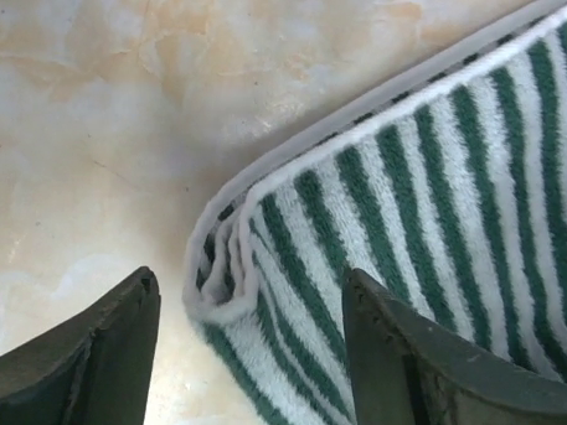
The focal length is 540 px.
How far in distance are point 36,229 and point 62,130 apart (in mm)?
36

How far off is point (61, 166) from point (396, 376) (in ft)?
0.419

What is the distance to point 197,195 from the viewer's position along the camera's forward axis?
7.61 inches

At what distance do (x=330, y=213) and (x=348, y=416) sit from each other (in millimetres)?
97

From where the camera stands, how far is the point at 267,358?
0.214 metres

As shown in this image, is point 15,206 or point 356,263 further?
point 356,263

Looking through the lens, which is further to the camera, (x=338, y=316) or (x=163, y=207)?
(x=338, y=316)

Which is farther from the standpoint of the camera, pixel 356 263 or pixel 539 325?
pixel 539 325

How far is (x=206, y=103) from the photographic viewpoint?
181mm

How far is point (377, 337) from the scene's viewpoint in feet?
0.353

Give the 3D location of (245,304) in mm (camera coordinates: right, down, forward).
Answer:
(-14, 34, 196)

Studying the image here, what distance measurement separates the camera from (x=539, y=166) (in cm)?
22.7

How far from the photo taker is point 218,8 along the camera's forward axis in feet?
0.562

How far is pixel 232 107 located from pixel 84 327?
4.21 inches

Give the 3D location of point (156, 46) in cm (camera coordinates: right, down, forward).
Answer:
(-4.1, -5.3, 16.8)

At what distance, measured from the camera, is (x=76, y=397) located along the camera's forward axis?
0.075m

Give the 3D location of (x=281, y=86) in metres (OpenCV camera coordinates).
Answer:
(-0.001, -0.044, 0.189)

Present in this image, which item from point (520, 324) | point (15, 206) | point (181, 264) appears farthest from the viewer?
point (520, 324)

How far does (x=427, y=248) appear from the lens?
0.732 feet

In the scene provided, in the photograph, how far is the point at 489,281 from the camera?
0.784 ft

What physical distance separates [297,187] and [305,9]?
62 mm

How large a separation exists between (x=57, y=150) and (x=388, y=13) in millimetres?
124

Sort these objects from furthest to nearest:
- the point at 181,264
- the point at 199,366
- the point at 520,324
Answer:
the point at 520,324 > the point at 199,366 > the point at 181,264
